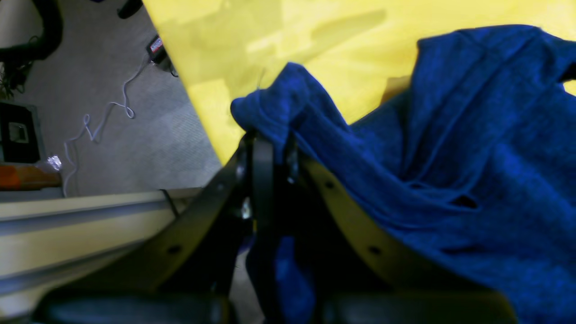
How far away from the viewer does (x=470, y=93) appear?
118mm

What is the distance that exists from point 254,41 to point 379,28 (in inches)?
3.37

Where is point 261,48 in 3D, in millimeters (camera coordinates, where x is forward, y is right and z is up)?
(178, -19, 82)

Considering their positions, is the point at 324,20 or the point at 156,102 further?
the point at 156,102

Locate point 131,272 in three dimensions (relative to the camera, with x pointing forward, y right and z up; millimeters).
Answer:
(51, -33, -23)

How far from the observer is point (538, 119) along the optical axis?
11.4 centimetres

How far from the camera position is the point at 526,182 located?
113mm

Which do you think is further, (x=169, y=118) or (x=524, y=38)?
(x=169, y=118)

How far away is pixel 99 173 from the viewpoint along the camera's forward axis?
1211mm

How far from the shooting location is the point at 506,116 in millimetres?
115

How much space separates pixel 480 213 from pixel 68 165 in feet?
5.686

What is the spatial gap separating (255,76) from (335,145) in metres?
0.096

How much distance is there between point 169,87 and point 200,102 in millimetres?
941

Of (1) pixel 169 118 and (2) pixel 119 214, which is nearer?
(2) pixel 119 214

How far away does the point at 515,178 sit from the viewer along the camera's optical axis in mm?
114

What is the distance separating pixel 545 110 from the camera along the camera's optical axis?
112mm

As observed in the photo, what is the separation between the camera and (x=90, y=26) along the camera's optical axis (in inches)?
46.61
